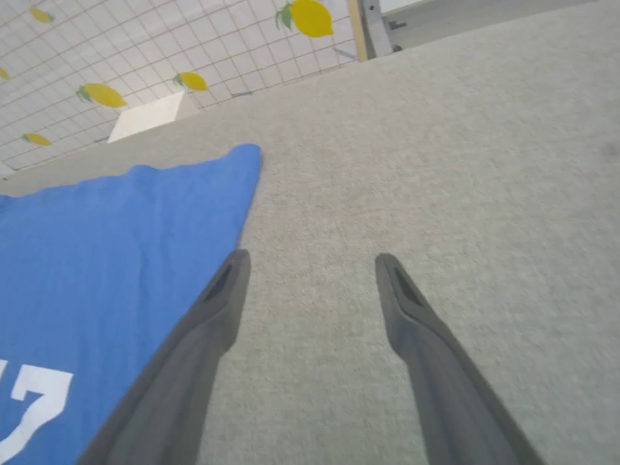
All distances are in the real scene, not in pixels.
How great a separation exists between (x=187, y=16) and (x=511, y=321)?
2.422ft

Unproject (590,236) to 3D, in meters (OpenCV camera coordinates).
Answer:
(0.137, 0.002, 0.154)

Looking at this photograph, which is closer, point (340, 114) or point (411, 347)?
point (411, 347)

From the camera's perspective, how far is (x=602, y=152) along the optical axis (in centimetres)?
17.2

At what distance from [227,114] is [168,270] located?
0.155 m

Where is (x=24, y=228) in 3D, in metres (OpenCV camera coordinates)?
(-0.279, -0.003, 0.296)

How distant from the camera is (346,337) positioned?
0.164 metres

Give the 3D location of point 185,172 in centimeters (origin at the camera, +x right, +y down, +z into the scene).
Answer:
(-10.4, -5.0, 26.2)

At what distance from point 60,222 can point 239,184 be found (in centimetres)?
18.6

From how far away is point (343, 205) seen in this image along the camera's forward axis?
203 millimetres

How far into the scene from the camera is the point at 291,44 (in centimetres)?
65.6

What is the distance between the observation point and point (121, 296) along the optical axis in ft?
0.693

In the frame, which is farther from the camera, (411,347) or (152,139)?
(152,139)

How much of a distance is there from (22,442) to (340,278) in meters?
0.212

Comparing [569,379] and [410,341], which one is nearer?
[410,341]

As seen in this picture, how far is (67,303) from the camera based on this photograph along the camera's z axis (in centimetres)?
22.3

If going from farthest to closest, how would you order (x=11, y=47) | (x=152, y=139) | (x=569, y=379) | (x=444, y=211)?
(x=11, y=47)
(x=152, y=139)
(x=444, y=211)
(x=569, y=379)

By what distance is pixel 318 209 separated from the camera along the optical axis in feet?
0.679

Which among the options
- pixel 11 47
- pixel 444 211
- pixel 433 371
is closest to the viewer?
pixel 433 371

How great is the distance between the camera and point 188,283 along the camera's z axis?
201 millimetres

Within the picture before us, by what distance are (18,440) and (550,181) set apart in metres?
0.341

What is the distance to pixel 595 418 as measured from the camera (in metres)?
0.123

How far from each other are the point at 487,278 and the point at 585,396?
0.194 feet
